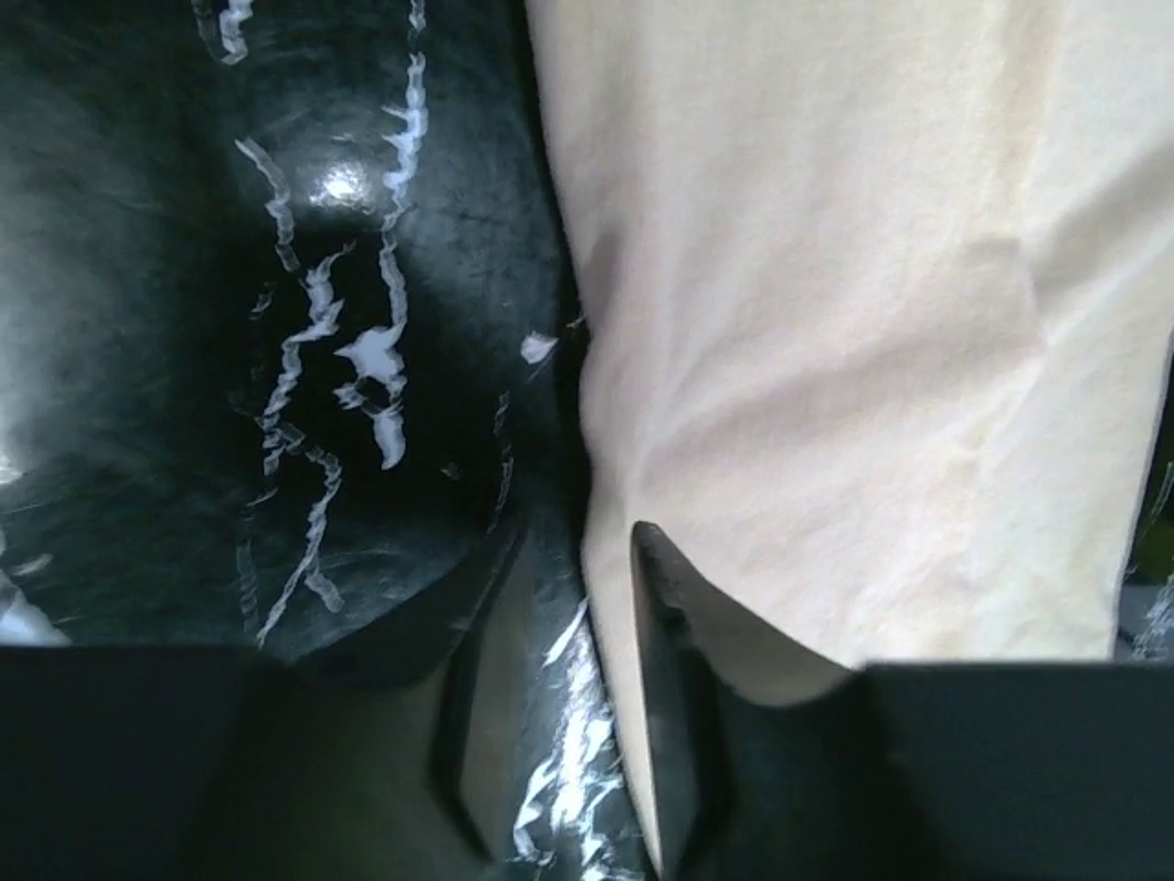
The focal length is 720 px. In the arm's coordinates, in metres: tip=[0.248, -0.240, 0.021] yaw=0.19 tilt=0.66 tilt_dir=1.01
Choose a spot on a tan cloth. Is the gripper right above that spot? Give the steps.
Tan cloth: pixel (870, 230)
Spot straight below the gripper: (556, 515)
Error right in the image ≈ 0.076 m
Error up in the image ≈ 0.059 m
Image right, in the arm's axes = (cos(yaw), sin(yaw)) = (cos(0.19), sin(0.19)) = (0.982, 0.189)
Image up, in the arm's axes = (-sin(yaw), cos(yaw)) = (-0.189, 0.982)
Move = error right * image right + error up * image up = 0.076 * (0.982, 0.189) + 0.059 * (-0.189, 0.982) = (0.063, 0.072) m
Target = tip + move = (0.248, -0.240) + (0.063, 0.072) = (0.311, -0.168) m
Distance to move = sqrt(0.063^2 + 0.072^2) = 0.096 m
Lined up (within 0.02 m)? 0.096 >= 0.02, so no
